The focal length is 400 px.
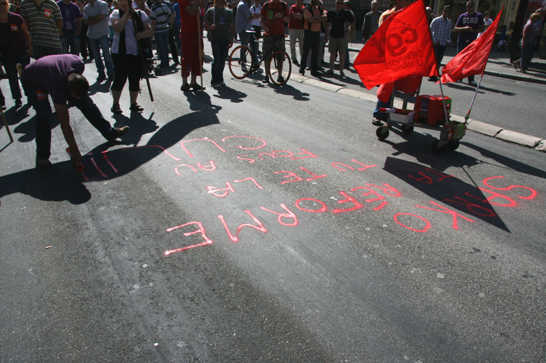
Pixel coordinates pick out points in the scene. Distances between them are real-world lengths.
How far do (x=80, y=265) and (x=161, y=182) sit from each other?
164cm

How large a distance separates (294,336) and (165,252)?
1.38 meters

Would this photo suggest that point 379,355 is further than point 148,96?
No

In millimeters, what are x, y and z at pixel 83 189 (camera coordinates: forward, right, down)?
(4504, -2149, 91)

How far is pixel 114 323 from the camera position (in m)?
2.63

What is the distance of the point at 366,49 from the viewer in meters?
5.62

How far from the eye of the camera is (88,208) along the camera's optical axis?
410 cm

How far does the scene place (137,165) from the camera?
5133 mm

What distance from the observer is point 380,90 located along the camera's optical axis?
21.3 ft

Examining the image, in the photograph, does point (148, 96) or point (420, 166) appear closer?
point (420, 166)

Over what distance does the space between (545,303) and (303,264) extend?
178 centimetres

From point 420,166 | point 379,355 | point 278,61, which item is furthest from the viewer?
point 278,61

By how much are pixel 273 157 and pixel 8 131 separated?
3980 mm

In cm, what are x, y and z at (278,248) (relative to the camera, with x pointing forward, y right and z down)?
(346, 4, 58)

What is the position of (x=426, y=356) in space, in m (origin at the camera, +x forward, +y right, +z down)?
(2.44, 0.95, 1.08)

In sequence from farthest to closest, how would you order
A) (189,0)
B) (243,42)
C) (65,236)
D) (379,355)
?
(243,42) > (189,0) > (65,236) > (379,355)

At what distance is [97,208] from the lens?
409 centimetres

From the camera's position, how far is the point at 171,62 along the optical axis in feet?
44.4

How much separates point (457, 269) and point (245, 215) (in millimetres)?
1966

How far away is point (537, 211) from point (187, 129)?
4899mm

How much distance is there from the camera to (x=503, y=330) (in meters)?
2.63

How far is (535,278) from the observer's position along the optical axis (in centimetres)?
313
